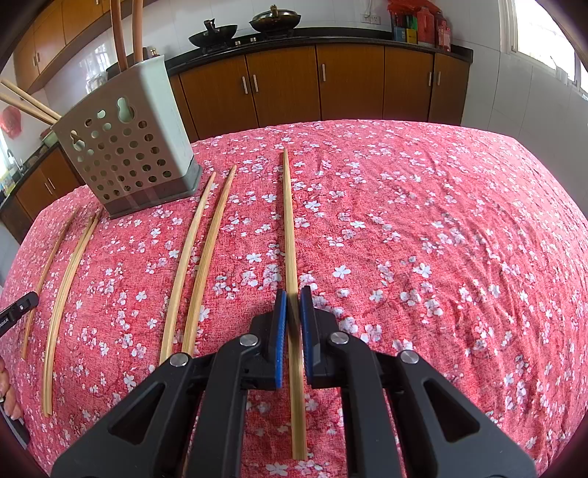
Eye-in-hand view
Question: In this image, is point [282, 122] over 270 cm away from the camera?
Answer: No

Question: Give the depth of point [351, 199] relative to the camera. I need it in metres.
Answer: 0.189 m

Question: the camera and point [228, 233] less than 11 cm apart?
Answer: No

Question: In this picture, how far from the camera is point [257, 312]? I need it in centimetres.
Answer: 13.2 cm

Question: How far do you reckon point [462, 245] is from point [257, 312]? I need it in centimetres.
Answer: 16.1 cm

